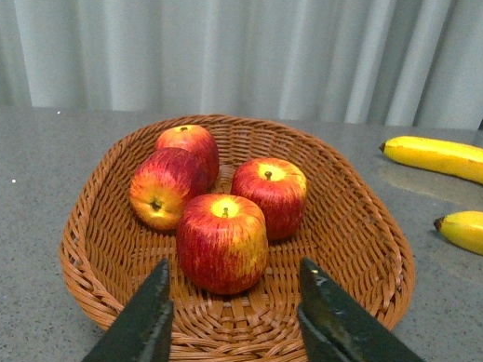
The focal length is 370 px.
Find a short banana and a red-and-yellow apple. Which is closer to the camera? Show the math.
Short banana: pixel (464, 161), depth ≈ 46.7 cm
Red-and-yellow apple: pixel (170, 176), depth ≈ 30.9 cm
Depths: 30.9 < 46.7
Answer: red-and-yellow apple
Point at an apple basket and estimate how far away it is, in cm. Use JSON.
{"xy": [260, 345], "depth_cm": 17.6}
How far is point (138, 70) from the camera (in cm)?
64.8
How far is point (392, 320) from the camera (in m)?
0.19
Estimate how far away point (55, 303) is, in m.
0.28
